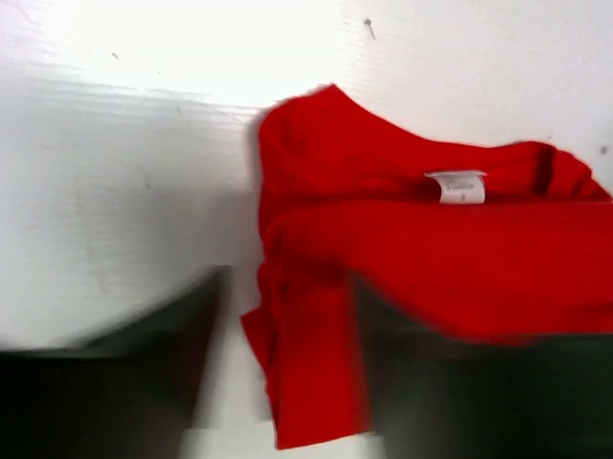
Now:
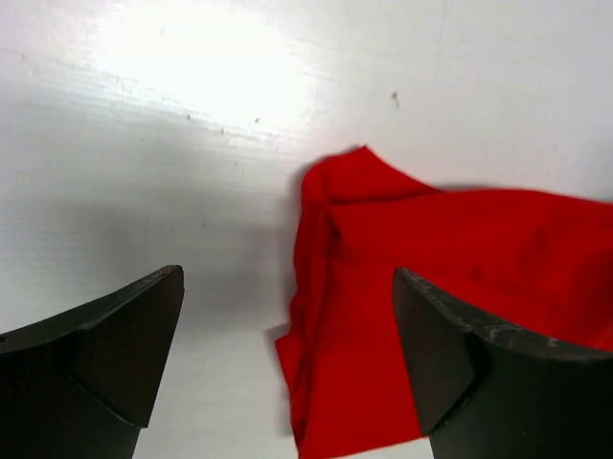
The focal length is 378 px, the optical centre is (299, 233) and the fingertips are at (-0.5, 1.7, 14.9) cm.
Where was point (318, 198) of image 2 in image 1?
[279, 148]
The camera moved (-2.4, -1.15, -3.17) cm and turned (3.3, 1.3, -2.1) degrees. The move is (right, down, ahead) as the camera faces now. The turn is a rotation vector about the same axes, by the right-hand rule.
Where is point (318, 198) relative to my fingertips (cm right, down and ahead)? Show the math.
In image 1: (279, 148)
Lens distortion: small
Without the rotation = (279, 148) rotated by (-3.3, -1.3, 2.1) degrees = (273, 170)
Shift in x = 273 - 318 = -45 px
Pixels from centre = 273 - 299 = -26 px
Depth = (focal length * move right - pixels from centre * move ahead) / shift = (378 * (-2.4) - (-26) * (-3.17)) / (-45) = (-907.2 - 82.42) / (-45) = -989.62 / (-45) = 22.0 cm
Right of the camera = (x - centre x) * depth / focal length = (318 - 299) * 22.0 / 378 = 1.1 cm
Down from the camera = (y - centre y) * depth / focal length = (198 - 233) * 22.0 / 378 = -2.0 cm
Offset = (right, down, depth) - fingertips = (1.1, -2.0, 22.0) - (-0.5, 1.7, 14.9) = (1.6, -3.7, 7.1) cm
Would closing now pinch that exact spot? no
